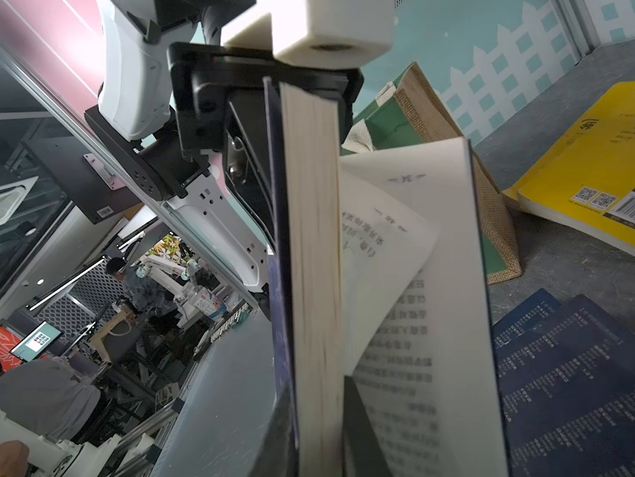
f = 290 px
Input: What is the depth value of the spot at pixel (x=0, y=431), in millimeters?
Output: 727 mm.
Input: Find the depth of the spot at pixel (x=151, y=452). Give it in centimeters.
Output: 65.5 cm.
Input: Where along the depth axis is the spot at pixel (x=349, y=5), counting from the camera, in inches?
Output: 3.5 in.
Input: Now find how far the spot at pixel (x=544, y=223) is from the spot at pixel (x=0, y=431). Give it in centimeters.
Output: 121.4 cm.
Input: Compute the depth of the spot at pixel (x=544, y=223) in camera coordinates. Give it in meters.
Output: 0.361 m.
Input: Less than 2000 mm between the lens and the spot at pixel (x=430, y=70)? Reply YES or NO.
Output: YES.
